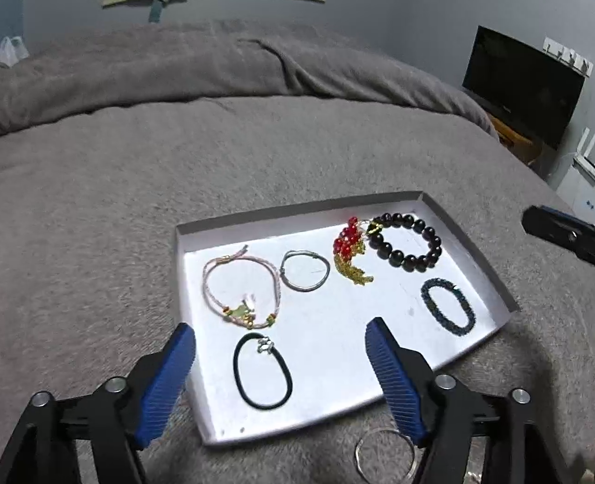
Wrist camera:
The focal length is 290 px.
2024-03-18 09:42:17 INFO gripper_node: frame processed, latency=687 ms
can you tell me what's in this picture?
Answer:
a shallow white box with several bracelets in it sits on a grey bed, with a gripper's blue-padded jaws in front and a dark screen in the background.
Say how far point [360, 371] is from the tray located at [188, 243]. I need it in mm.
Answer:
192 mm.
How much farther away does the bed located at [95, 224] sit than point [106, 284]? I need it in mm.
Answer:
49 mm.
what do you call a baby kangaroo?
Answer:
a baby kangaroo is called a joey.
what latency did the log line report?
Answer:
687 ms
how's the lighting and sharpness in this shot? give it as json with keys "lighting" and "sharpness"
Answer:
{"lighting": "fairly even indoor light", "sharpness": "a bit soft"}
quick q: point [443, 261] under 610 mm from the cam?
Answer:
Yes.
